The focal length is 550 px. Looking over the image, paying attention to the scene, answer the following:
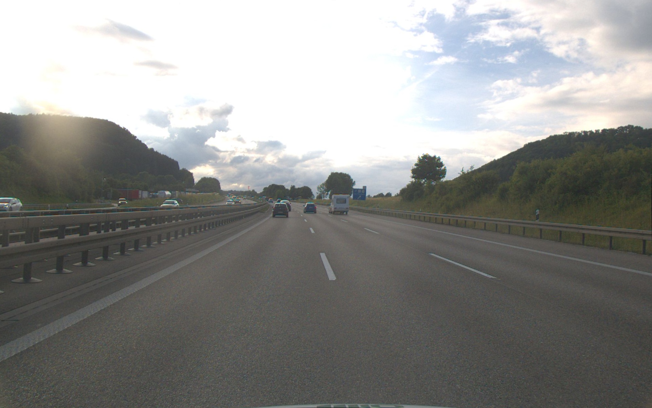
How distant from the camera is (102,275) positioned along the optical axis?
1112 cm

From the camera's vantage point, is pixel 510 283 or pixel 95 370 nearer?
pixel 95 370

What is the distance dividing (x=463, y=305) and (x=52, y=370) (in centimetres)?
565

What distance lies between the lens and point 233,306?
8.11 m

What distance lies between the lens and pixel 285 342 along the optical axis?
5971 millimetres

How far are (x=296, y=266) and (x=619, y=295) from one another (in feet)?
22.9

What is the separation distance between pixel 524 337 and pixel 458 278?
522cm

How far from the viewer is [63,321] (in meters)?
6.93

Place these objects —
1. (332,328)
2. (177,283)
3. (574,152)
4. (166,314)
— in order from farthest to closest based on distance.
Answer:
(574,152)
(177,283)
(166,314)
(332,328)

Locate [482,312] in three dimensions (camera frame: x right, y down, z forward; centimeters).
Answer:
(213, 150, 774)

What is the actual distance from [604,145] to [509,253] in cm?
2424

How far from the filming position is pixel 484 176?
5765 cm

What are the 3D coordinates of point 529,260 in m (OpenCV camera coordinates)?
(5.46, 1.56, 15.11)

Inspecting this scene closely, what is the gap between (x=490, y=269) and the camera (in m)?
12.9

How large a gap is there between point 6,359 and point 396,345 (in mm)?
3901

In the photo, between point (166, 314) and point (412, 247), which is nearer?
point (166, 314)

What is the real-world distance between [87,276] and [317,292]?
15.5 feet

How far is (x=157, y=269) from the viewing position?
12284 millimetres

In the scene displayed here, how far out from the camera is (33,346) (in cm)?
569

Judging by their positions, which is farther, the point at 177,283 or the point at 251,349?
the point at 177,283

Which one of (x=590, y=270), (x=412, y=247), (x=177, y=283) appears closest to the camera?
(x=177, y=283)

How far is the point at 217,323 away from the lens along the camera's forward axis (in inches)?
271

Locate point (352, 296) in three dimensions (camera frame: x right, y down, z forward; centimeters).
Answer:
(36, 150, 897)
